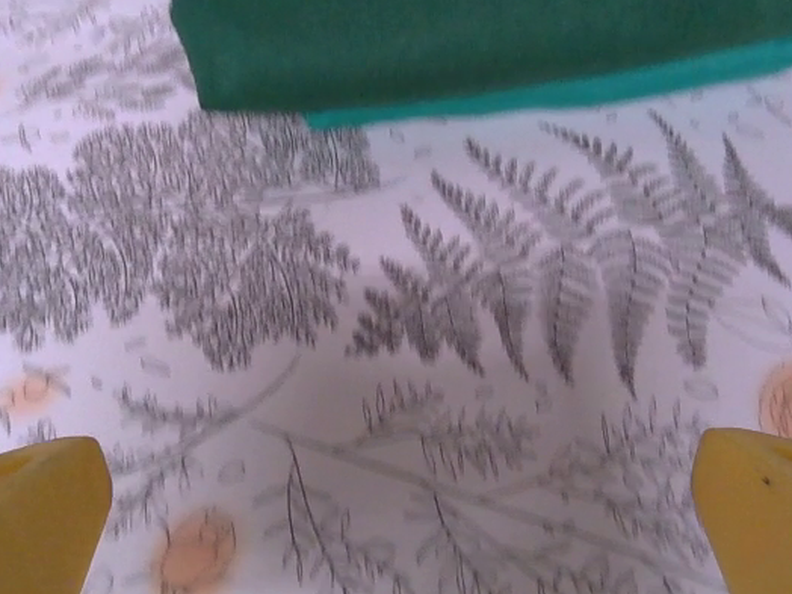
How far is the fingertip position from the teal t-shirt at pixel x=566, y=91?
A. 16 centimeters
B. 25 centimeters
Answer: A
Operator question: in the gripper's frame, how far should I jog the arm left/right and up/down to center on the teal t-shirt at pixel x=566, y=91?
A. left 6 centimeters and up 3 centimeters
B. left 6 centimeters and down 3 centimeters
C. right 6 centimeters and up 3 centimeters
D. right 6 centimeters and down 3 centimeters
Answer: C
